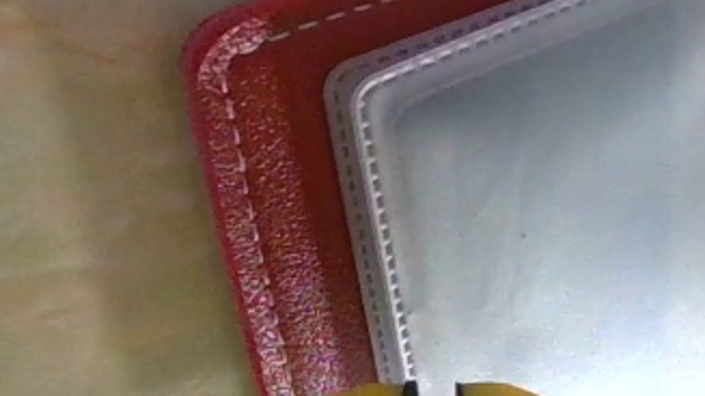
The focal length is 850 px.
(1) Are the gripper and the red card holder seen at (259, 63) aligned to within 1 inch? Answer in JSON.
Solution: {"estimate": false}
